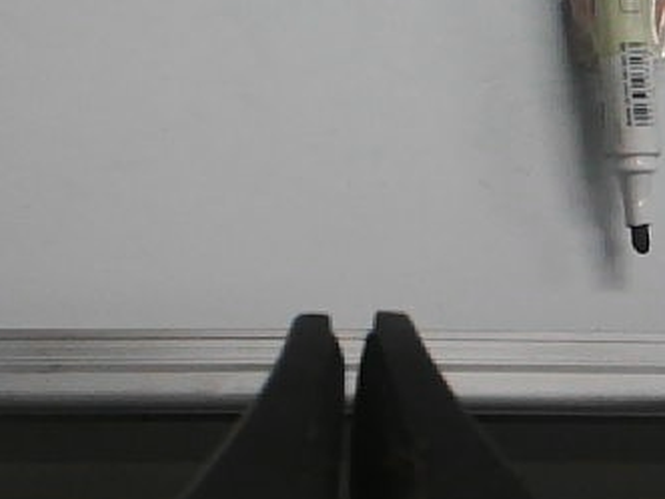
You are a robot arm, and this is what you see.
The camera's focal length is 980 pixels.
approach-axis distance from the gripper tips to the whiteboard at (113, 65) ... 17.5 cm.
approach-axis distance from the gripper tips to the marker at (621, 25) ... 17.0 cm.
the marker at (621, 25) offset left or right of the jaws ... Right: 7.9 cm.
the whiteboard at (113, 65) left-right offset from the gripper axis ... Left: 6.6 cm.
